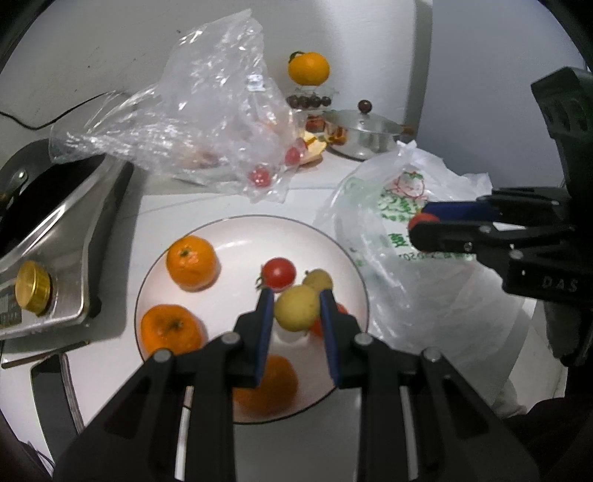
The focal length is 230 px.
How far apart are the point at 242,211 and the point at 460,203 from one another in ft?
0.776

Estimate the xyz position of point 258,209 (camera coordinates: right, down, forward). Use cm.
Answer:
(-4.6, -3.7, 28.1)

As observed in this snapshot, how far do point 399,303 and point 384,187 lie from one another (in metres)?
0.183

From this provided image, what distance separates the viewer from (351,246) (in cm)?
23.0

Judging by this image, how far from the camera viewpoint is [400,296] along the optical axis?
7.40 inches

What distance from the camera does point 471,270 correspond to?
206 millimetres

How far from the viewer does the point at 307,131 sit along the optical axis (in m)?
0.460

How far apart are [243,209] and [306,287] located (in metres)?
0.188

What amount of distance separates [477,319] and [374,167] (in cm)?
21.7

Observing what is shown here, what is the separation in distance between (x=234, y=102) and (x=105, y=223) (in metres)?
0.225

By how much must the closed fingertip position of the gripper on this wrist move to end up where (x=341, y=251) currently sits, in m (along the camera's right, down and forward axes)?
(0.038, -0.024, 0.055)

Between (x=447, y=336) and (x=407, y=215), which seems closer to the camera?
(x=447, y=336)

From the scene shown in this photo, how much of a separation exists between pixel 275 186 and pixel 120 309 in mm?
245

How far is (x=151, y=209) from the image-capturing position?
0.925 feet

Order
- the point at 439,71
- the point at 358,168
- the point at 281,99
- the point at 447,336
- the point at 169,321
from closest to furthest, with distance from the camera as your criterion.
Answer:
the point at 169,321 < the point at 447,336 < the point at 358,168 < the point at 281,99 < the point at 439,71

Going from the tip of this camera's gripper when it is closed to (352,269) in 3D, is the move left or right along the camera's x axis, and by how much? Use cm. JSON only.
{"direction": "right", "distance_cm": 4.6}

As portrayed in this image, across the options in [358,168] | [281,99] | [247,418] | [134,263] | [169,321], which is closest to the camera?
[247,418]

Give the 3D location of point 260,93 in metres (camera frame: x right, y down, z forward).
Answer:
(-0.049, -0.208, 0.274)

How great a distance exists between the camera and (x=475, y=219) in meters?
0.122

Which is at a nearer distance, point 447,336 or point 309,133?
point 447,336

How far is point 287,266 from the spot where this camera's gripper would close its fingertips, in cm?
4.9

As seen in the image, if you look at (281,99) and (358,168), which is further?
(281,99)

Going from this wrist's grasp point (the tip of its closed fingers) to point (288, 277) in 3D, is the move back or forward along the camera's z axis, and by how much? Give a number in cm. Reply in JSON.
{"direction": "forward", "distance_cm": 4.5}

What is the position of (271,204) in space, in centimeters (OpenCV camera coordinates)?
(-3.1, -4.5, 28.9)

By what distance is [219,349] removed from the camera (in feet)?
0.232

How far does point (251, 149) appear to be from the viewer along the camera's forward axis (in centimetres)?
28.0

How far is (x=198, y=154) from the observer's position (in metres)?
0.276
